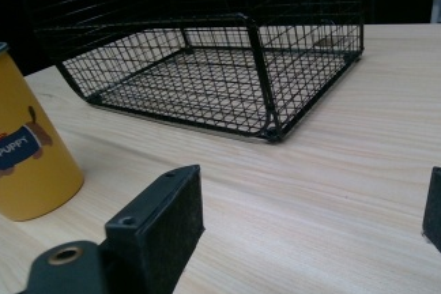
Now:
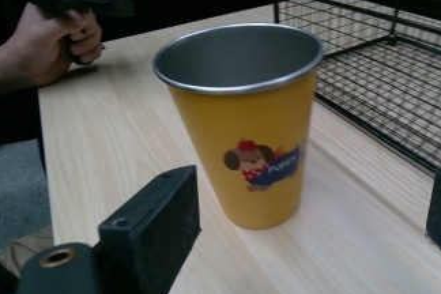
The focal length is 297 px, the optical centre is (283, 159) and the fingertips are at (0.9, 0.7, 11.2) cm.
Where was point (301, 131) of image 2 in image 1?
[20, 114]
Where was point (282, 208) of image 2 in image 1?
[57, 191]
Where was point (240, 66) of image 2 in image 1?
out of view
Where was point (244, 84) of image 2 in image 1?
out of view
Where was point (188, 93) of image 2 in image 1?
out of view
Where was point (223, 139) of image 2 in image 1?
out of view
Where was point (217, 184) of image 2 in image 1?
out of view
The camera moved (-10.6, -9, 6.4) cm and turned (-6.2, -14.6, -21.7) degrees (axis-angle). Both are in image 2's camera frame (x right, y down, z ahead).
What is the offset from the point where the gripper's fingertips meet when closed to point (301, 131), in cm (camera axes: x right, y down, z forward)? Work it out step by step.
In image 1: (20, 114)
Lens distortion: small
With the camera's turn undone = (20, 114) rotated by (6.2, 14.6, 21.7) degrees = (159, 20)
Disparity in x = 159 - 301 = -142 px
Pixels from centre = 159 - 283 = -124 px
Depth = (focal length * move right - pixels from centre * move ahead) / disparity = (297 * (-10.6) - (-124) * 6.4) / (-142) = (-3148.2 - (-793.6)) / (-142) = -2354.6 / (-142) = 16.6 cm
Right of the camera = (x - centre x) * depth / focal length = (301 - 283) * 16.6 / 297 = 1.0 cm
Down from the camera = (y - centre y) * depth / focal length = (131 - 159) * 16.6 / 297 = -1.6 cm
From the fingertips = (right, down, depth) - fingertips = (1.0, -1.6, 16.6) - (0.9, 0.7, 11.2) = (0.1, -2.3, 5.4) cm
Is that point where the fingertips would close? no
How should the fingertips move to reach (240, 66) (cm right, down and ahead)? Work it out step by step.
In image 1: out of view, so can't triangulate
Depth by eye ~ 19.6 cm
Right of the camera = (x - centre x) * depth / focal length = (240 - 283) * 19.6 / 297 = -2.8 cm
Down from the camera = (y - centre y) * depth / focal length = (66 - 159) * 19.6 / 297 = -6.1 cm
From the fingertips = (right, down, depth) - fingertips = (-2.8, -6.1, 19.6) - (0.9, 0.7, 11.2) = (-3.7, -6.8, 8.4) cm
Is that point where the fingertips would close? no
